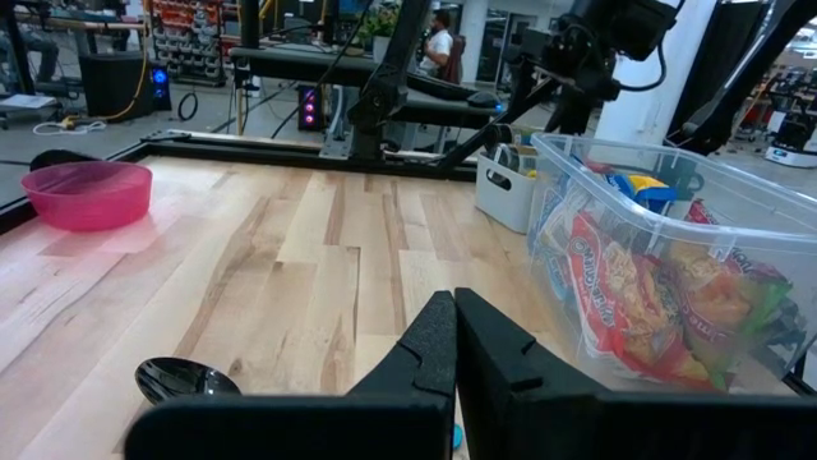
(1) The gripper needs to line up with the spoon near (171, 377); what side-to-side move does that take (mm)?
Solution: 154 mm to the left
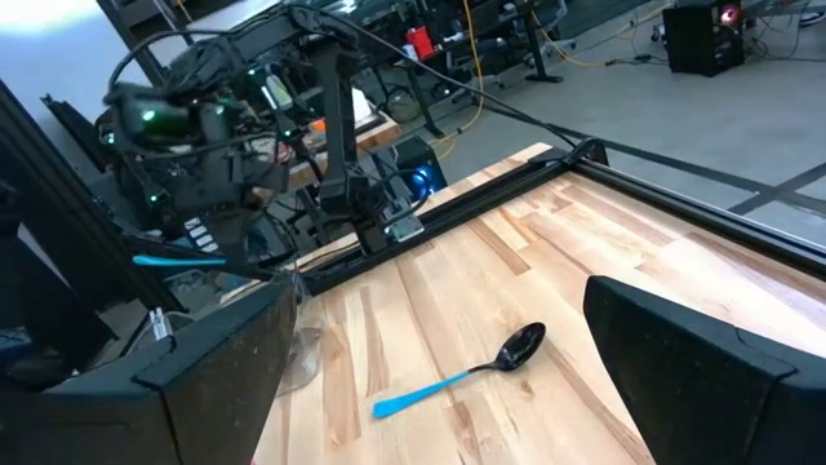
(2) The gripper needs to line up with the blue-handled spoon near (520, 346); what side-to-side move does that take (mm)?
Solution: 104 mm to the right
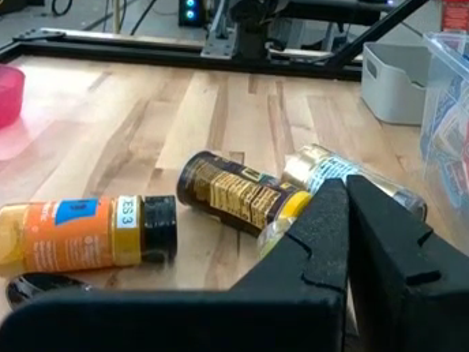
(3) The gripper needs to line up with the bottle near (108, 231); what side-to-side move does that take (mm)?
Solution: 135 mm to the left
